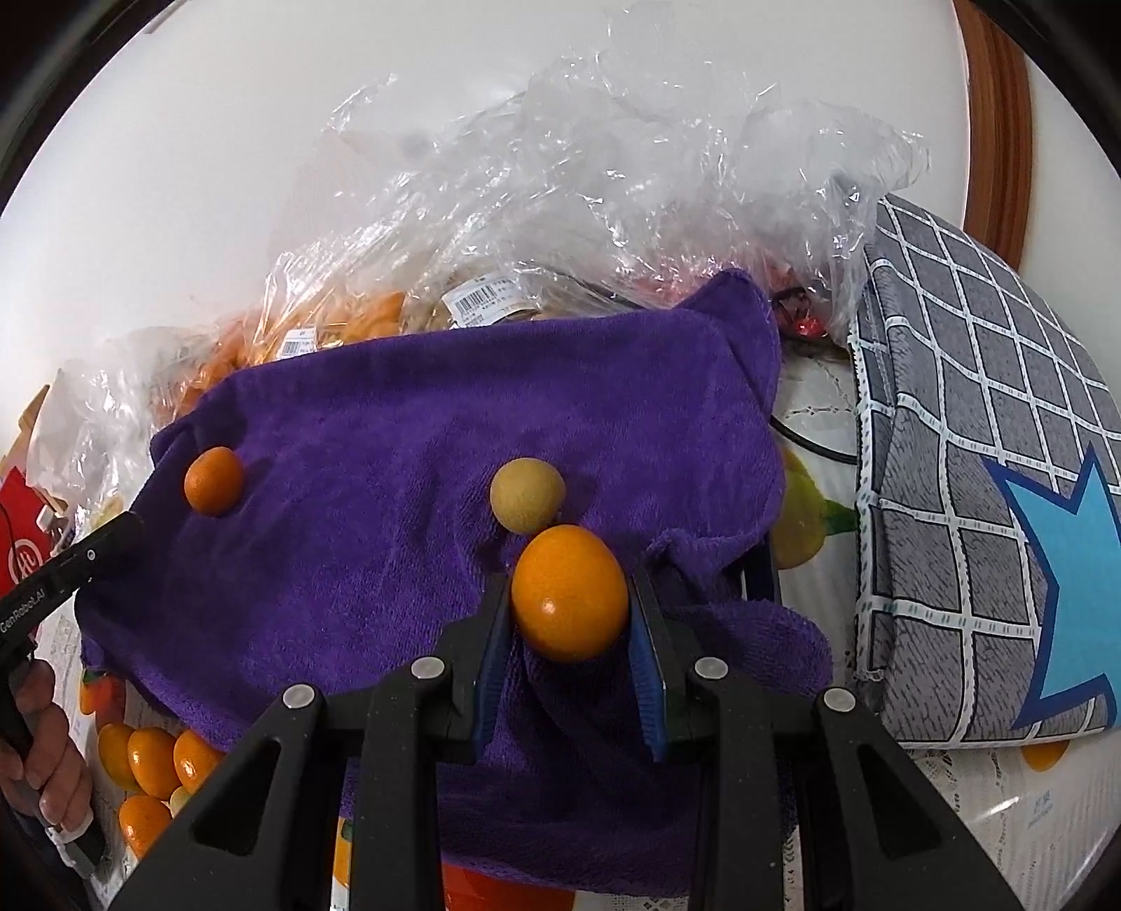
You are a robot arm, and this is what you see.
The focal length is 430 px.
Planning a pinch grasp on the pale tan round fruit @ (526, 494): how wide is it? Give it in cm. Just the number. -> 2.6
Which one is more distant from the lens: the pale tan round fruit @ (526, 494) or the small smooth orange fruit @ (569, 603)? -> pale tan round fruit
